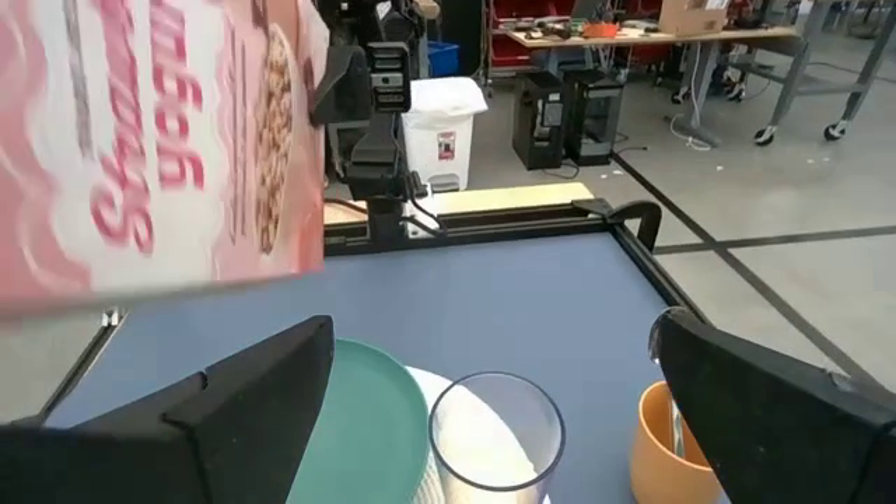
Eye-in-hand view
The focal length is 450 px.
Question: With the camera turning leftward, would whatever is at the centre of the current view leave the shot earlier or later than the orange cup at (674, 480)?
Answer: later

Question: Suppose the pink cereal box at (163, 144) gets nudged to the right in the picture; would it end up more centred?
Answer: yes

Question: Is more or less of the orange cup at (674, 480) found on the photo's left half than on its right half?
Answer: less

Question: Was the camera aimed too far left to have the pink cereal box at (163, 144) centred?
Answer: no

